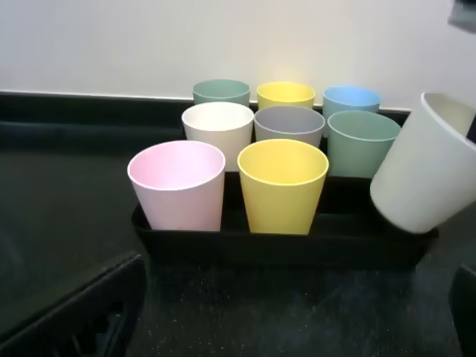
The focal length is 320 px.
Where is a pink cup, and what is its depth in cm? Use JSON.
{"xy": [177, 169], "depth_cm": 29.8}
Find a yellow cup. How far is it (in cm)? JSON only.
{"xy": [283, 164], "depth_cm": 31.0}
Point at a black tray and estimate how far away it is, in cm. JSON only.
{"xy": [353, 241], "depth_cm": 27.3}
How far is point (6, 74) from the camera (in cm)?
49.1
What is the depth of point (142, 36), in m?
0.457
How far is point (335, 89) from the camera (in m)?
0.472
